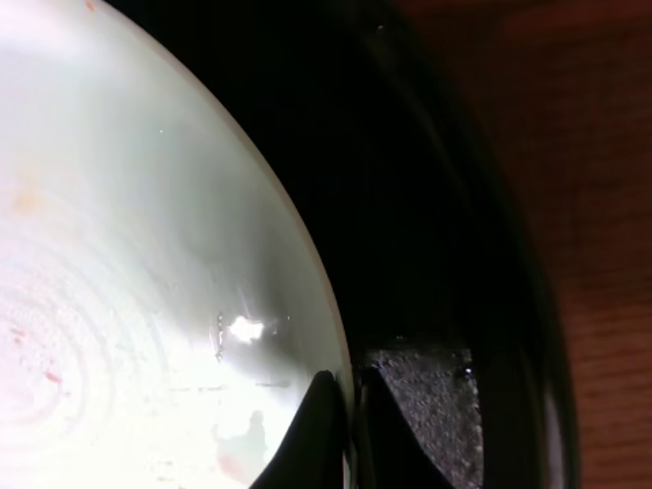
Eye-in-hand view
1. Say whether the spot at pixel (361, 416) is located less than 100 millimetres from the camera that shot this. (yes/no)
yes
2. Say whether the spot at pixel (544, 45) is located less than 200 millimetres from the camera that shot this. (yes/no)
yes
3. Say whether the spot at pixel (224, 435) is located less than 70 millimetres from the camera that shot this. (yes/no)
no
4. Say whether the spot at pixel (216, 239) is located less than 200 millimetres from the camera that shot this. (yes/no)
yes
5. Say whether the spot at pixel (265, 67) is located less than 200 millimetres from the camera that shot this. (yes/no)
yes
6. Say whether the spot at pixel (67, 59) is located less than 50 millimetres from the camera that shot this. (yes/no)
no
